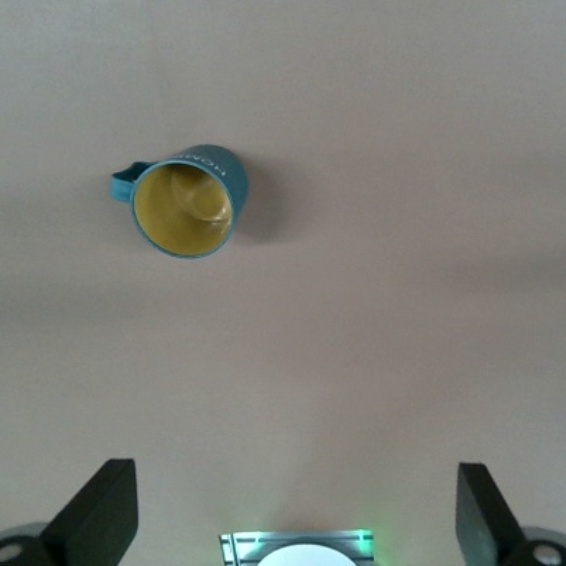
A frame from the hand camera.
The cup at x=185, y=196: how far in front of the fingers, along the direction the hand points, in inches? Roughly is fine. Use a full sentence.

To be level with the cup at x=185, y=196, the gripper must still advance 15 in.

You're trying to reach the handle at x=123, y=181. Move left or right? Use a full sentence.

To center on the handle at x=123, y=181, the arm must translate left.

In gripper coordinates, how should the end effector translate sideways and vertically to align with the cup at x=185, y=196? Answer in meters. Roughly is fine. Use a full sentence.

The alignment correction needed for the cup at x=185, y=196 in the tool frame is 0.13 m left and 0.09 m up.

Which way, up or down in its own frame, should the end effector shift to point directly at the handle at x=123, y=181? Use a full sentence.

In the end effector's frame, the vertical direction toward the handle at x=123, y=181 is up.

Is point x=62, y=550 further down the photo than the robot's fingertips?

Yes.

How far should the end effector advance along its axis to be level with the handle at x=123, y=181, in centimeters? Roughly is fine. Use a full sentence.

The gripper's remaining advance to be level with the handle at x=123, y=181 is 29 cm.

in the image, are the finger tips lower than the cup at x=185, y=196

Yes.

